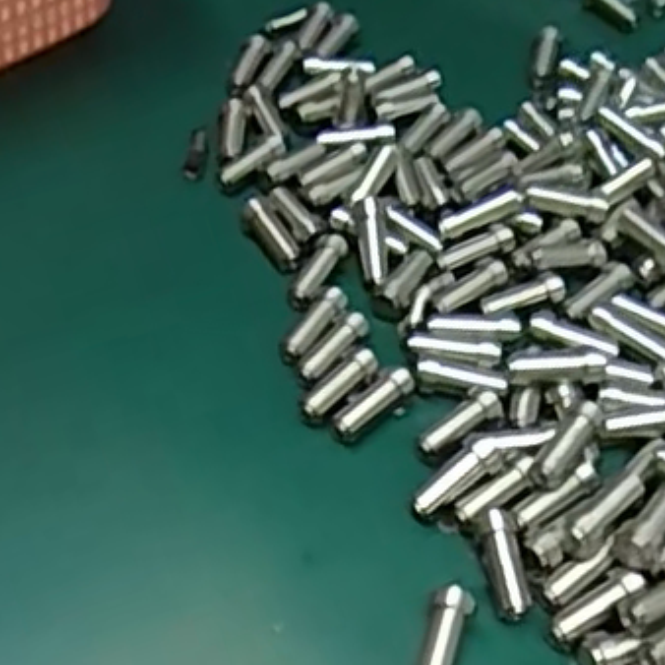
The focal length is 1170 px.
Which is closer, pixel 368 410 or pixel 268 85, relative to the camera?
pixel 368 410

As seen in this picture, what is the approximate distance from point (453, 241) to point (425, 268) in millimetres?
14

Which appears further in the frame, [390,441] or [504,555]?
[390,441]

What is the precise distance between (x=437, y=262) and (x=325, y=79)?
0.330ft

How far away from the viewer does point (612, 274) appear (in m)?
0.37

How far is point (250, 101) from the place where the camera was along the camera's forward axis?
0.43 meters

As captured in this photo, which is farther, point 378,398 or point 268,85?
point 268,85

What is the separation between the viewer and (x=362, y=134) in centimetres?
41.3

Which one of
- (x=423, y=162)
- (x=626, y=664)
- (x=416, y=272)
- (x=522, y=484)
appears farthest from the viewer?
(x=423, y=162)

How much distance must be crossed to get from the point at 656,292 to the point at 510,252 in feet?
0.15

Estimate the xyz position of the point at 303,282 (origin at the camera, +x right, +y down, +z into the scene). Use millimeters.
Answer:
(-9, -15, 364)

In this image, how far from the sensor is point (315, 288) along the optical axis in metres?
0.36

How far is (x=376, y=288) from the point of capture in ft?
1.19

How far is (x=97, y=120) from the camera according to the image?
1.505 feet

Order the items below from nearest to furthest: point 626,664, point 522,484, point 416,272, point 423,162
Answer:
point 626,664
point 522,484
point 416,272
point 423,162

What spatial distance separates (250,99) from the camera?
1.402ft

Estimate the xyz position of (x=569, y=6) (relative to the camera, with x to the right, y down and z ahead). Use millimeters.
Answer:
(97, -134, 488)

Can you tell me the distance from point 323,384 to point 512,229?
0.293 feet

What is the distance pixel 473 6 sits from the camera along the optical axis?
0.49 metres

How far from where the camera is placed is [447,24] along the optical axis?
493mm

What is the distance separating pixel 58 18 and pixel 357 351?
0.613ft

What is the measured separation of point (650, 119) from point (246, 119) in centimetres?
14.0

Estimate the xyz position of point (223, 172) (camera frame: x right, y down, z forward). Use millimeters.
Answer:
(-38, -55, 406)
